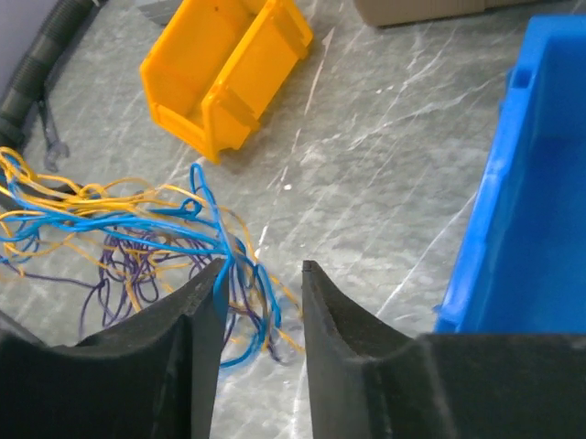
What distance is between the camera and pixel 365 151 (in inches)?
14.08

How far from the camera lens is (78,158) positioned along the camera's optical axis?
0.549m

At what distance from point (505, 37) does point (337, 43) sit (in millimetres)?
152

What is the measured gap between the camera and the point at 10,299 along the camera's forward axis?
53.4 centimetres

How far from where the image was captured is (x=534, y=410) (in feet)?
0.099

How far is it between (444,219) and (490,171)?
4.60 inches

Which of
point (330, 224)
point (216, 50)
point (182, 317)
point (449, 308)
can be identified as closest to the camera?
point (182, 317)

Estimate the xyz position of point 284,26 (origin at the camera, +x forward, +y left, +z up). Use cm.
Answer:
(36.8, 0.8, 18.0)

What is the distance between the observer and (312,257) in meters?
0.352

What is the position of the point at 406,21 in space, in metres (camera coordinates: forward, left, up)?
(0.362, -0.103, 0.180)

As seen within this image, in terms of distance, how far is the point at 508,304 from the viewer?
0.902 ft

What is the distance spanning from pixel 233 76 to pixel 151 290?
0.238 m

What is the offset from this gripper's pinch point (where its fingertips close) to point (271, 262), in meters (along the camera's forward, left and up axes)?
(0.220, 0.009, -0.021)

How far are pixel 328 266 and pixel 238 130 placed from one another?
0.166 m

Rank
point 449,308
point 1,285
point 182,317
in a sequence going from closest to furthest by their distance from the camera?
point 182,317
point 449,308
point 1,285

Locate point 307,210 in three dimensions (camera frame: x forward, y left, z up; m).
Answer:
(0.367, -0.013, 0.008)

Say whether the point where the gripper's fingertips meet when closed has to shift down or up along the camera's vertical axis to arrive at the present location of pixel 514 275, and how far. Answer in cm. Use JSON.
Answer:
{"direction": "down", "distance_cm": 2.1}

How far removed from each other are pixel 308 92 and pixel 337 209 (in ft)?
0.432

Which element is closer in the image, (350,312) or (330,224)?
(350,312)

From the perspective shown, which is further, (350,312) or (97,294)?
(97,294)

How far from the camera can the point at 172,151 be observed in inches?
18.40

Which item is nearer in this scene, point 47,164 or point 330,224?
point 330,224

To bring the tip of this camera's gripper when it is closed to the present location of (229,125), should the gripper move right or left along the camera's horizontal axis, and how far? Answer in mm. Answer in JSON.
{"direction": "left", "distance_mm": 51}

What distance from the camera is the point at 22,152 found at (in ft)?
2.037

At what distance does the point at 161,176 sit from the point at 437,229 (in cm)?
31.4

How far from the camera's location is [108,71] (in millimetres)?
575

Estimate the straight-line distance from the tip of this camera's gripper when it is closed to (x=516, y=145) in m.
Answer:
0.146
